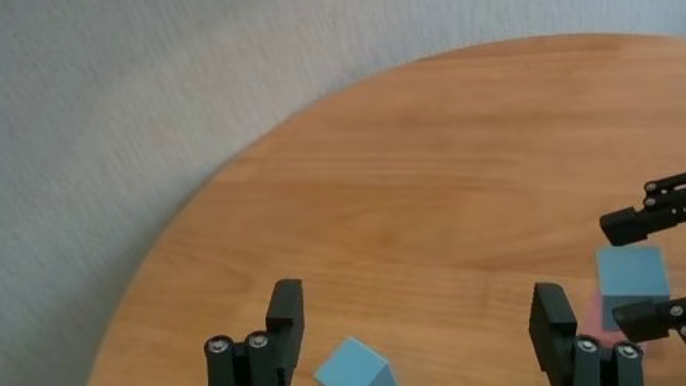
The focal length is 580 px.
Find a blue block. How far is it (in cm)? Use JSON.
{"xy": [631, 272], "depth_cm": 27.4}
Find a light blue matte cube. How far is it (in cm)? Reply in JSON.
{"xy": [356, 382], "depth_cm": 29.6}
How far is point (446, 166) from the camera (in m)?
0.46
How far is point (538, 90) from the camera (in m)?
0.51
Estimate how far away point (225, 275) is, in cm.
42.5
